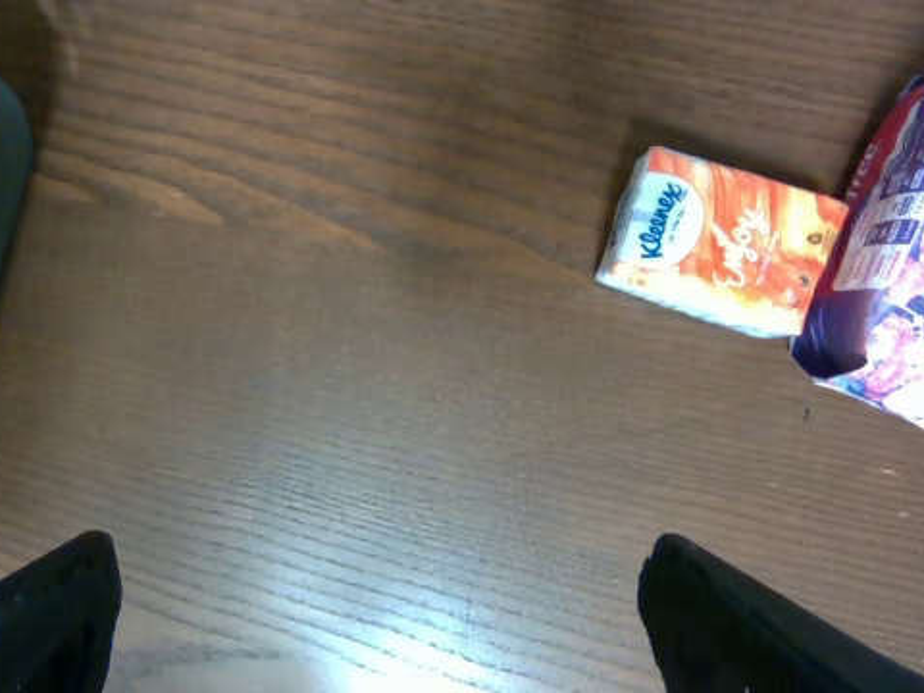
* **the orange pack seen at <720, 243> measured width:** 7.5 cm.
